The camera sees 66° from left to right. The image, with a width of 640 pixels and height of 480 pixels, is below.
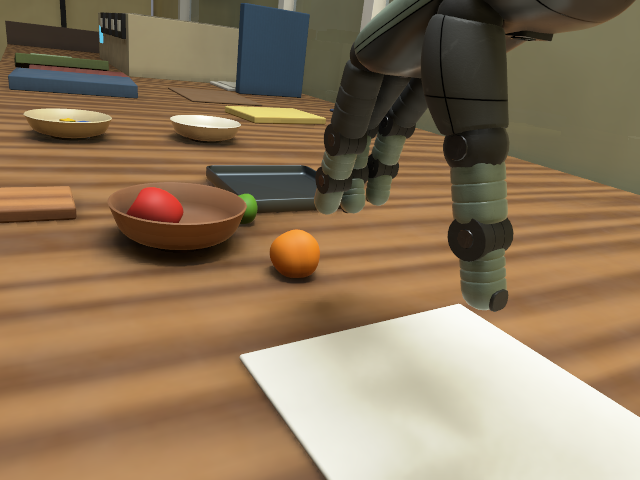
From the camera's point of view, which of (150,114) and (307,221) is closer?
(307,221)

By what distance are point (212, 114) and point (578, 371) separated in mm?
1090

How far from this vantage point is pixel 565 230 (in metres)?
0.67

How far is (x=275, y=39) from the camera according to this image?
5.810 feet

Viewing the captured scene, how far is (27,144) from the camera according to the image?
745 mm

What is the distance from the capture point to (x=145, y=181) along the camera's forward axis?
64.3cm

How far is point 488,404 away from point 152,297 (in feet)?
0.80

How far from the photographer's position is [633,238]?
2.208ft

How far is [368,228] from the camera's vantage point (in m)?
0.58

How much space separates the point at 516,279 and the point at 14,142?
0.73 m

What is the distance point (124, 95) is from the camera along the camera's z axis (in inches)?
52.34

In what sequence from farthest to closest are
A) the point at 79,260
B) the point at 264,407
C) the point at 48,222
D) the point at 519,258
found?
the point at 519,258 > the point at 48,222 > the point at 79,260 > the point at 264,407

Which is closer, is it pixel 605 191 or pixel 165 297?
pixel 165 297

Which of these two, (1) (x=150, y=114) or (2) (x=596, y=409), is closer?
(2) (x=596, y=409)

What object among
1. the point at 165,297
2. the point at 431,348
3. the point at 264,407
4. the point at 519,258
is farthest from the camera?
the point at 519,258

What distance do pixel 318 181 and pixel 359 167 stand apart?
3.3cm

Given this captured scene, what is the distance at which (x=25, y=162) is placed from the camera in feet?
2.15

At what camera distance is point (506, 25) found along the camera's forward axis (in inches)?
8.50

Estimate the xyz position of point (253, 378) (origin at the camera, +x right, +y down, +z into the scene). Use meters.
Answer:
(-0.040, 0.083, 0.294)

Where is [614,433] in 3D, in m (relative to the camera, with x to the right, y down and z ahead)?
(0.169, 0.111, 0.283)

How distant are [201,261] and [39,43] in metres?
2.99

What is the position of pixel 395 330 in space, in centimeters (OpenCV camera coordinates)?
(5.5, 6.6, 36.1)

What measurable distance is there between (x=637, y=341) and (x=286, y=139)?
2.580 feet
